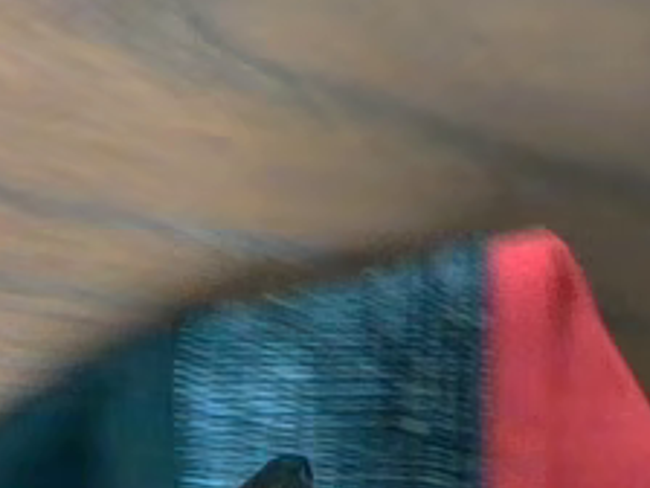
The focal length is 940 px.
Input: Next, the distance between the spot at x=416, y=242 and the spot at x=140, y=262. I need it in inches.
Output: 1.6 inches.
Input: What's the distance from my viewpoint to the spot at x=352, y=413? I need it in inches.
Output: 5.3 inches.
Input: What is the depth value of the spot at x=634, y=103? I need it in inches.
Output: 5.6 inches.
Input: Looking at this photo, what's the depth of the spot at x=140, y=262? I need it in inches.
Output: 5.9 inches.
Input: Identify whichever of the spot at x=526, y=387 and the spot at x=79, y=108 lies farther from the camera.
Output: The spot at x=79, y=108.
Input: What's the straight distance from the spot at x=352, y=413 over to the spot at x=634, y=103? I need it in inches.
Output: 2.5 inches.
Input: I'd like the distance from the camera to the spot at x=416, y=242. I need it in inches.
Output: 5.7 inches.
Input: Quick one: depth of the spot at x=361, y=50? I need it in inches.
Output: 5.9 inches.
